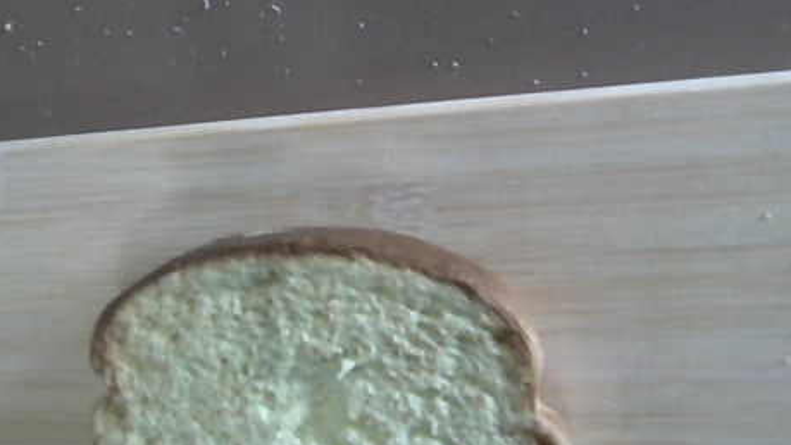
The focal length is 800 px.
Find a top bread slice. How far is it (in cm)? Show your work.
Location: (319, 388)
Edge pixels: (109, 388), (536, 388)
Apparent span = 536 - 109 = 427 px
True span ~ 9.9 cm
Depth = focal length * true span / apparent span = 800 * 9.9 / 427 = 18.5 cm
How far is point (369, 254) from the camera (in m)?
0.17
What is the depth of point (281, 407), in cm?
17.9
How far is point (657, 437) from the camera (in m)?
0.18
